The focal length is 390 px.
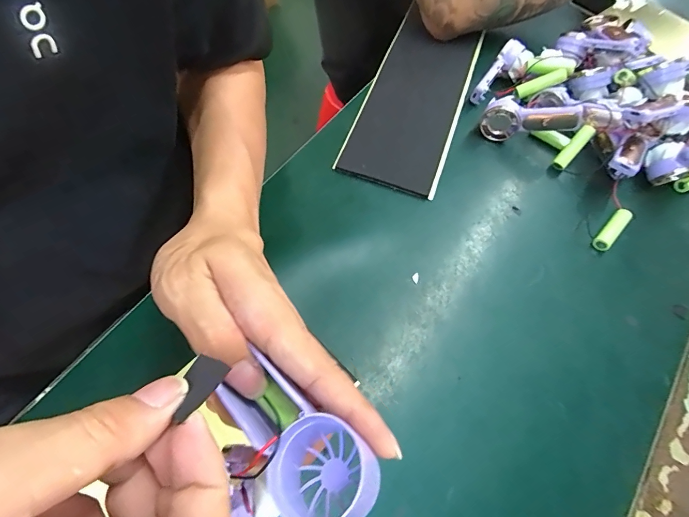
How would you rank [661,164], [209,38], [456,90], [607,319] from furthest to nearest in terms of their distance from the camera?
1. [456,90]
2. [661,164]
3. [607,319]
4. [209,38]

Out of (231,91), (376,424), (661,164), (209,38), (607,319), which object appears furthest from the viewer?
(661,164)

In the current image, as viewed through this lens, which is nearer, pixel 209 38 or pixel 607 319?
pixel 209 38

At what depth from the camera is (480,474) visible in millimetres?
297

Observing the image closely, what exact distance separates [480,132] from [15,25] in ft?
1.32

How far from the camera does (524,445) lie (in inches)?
12.00

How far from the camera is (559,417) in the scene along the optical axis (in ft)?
1.04

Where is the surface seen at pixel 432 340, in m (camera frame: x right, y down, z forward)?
(0.075, 0.070, 0.334)

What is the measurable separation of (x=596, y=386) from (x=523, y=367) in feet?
0.20

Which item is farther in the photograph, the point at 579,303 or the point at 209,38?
the point at 579,303

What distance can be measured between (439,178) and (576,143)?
0.490ft

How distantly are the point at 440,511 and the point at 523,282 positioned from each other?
204mm

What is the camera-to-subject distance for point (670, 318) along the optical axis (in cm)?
35.8

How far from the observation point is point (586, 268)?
37.5 centimetres

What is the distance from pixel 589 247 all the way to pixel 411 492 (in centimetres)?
28.1

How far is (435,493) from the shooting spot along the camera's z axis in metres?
0.29

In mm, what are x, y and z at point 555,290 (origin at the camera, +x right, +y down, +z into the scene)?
(192, 29, 363)

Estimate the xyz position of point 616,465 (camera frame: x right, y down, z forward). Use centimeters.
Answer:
(20.7, 15.7, 30.4)

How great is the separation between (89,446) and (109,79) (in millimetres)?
214

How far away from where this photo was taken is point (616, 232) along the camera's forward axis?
38.3 cm

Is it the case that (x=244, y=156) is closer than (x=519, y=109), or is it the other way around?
(x=244, y=156)

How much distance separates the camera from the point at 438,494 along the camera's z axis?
294 mm

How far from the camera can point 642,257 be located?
38.3 cm
